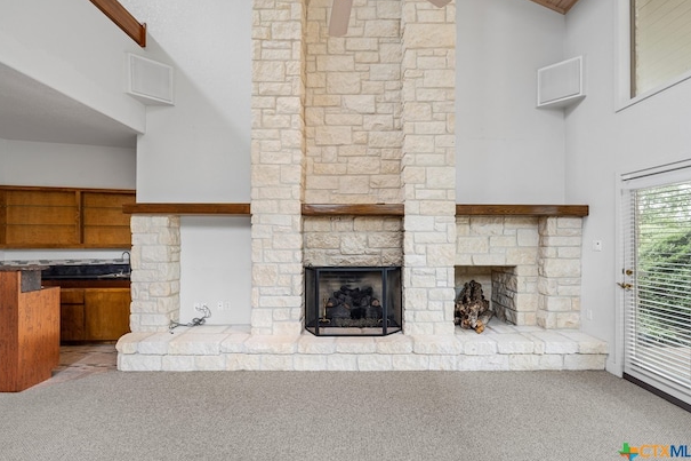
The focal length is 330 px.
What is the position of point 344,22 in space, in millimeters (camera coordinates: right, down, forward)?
(-5, -1354, 2164)

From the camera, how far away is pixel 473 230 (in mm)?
3335

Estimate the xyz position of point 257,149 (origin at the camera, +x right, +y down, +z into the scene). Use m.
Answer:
(-0.83, -0.77, 3.15)

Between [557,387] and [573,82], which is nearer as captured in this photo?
[557,387]

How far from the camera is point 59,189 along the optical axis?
159 inches

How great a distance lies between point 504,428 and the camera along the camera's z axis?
2.03 metres

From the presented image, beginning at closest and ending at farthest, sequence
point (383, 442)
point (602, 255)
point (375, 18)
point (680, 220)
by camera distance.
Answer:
point (383, 442), point (680, 220), point (602, 255), point (375, 18)

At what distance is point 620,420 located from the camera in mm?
2113

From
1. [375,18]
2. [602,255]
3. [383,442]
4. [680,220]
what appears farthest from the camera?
[375,18]

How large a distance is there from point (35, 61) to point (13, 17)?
26 centimetres

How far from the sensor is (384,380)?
2.72 metres

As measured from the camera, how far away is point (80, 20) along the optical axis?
2783 millimetres

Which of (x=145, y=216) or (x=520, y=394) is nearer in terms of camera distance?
(x=520, y=394)

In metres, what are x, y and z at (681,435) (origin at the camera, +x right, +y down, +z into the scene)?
(2.03, 1.24, 1.96)

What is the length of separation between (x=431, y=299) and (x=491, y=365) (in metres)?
0.76

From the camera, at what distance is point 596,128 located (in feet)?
10.1

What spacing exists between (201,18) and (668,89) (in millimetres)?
4249

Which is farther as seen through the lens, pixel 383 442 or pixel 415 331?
pixel 415 331

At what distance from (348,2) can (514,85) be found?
2.39 metres

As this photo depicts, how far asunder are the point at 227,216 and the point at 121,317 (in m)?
1.63

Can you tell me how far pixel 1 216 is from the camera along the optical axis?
3920 mm

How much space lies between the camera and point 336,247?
11.1 feet

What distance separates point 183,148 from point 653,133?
423cm
